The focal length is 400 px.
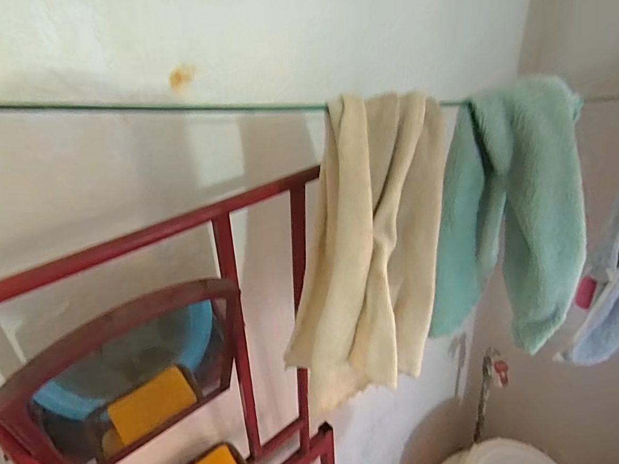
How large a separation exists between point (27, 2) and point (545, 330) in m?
0.515

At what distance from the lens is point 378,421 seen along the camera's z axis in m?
0.987

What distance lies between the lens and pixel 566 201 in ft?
1.057

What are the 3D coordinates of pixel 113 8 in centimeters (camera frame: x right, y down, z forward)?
(-16.3, -18.6, 33.1)

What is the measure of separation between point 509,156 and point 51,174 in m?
0.390

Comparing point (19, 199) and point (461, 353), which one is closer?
point (19, 199)

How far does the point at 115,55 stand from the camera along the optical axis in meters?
0.343

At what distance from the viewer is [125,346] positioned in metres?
0.807

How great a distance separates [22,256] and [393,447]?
105.1cm

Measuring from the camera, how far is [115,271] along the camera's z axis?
40.5cm

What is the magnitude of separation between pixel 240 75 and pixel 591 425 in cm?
133.3

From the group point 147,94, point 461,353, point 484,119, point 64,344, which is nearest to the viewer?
point 64,344

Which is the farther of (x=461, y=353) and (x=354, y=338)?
(x=461, y=353)

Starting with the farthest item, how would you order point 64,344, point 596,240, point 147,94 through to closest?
point 596,240 > point 147,94 > point 64,344

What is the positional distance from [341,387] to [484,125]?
0.252m

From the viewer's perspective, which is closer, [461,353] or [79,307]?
[79,307]

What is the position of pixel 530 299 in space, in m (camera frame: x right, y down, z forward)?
(0.206, 0.063, 0.371)

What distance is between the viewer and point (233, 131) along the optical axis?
444 millimetres

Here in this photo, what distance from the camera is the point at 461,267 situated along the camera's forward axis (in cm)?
40.3

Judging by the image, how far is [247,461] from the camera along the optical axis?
548 mm

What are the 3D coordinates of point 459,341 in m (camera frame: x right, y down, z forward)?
(0.436, 0.319, 1.157)

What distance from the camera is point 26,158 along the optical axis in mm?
329

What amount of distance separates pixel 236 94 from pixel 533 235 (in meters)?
0.321
